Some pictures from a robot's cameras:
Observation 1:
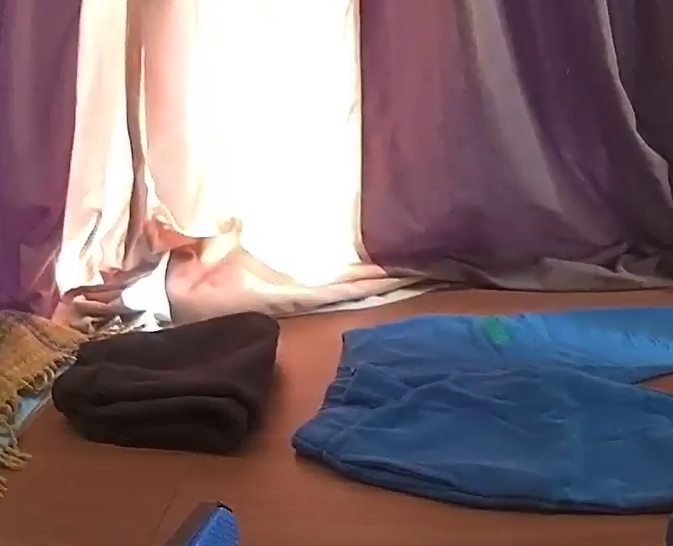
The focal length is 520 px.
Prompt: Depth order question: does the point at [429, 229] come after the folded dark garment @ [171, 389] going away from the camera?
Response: yes

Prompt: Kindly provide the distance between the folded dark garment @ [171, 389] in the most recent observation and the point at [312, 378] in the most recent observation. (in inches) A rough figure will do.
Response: 6

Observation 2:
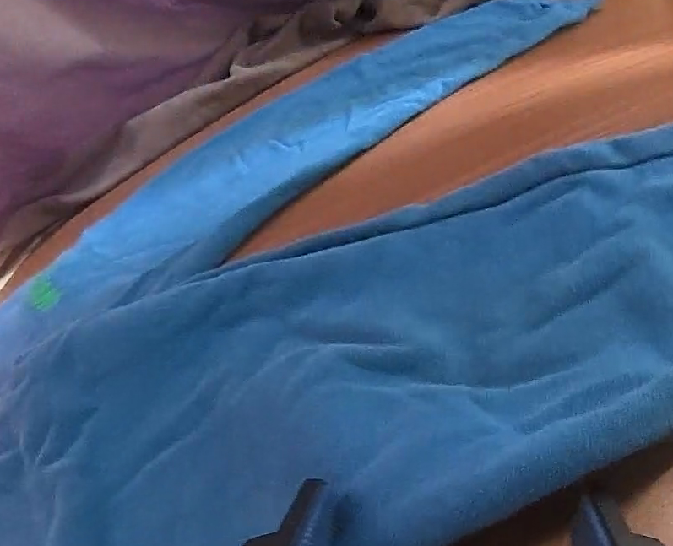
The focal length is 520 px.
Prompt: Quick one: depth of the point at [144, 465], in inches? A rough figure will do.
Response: 6

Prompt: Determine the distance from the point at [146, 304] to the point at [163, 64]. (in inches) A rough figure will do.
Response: 13

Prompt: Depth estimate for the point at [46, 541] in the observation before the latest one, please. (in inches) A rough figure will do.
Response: 14

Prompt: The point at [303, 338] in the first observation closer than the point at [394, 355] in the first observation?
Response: no

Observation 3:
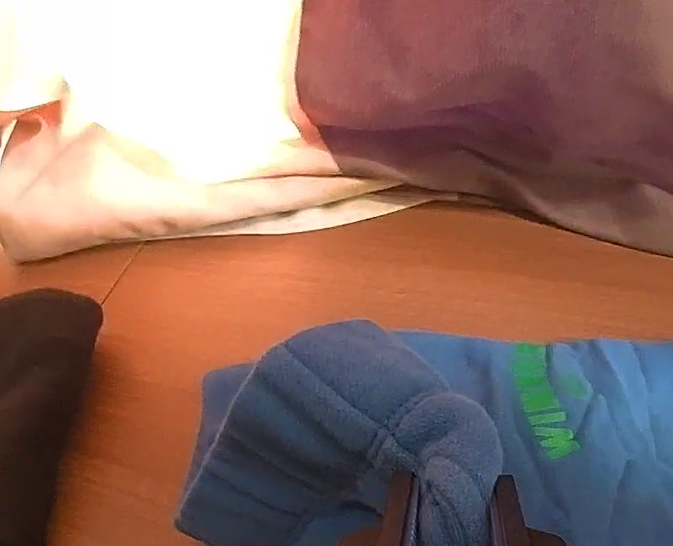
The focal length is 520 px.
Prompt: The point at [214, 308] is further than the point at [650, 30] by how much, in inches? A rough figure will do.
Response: 4

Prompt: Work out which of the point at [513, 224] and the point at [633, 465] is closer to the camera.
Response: point at [633, 465]

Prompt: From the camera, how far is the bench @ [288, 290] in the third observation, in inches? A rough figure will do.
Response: 13

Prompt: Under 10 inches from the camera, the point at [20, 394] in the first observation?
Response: no

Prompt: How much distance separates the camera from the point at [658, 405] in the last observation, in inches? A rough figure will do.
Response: 9

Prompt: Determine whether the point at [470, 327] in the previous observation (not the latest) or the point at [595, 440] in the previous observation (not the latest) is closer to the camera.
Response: point at [595, 440] in the previous observation (not the latest)

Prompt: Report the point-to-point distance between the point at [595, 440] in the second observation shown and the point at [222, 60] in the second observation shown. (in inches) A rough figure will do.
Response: 19

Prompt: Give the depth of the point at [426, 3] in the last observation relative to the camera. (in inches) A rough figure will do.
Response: 11

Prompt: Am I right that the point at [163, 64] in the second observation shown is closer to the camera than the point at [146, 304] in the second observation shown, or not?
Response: no

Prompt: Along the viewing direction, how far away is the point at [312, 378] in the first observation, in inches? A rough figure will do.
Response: 22

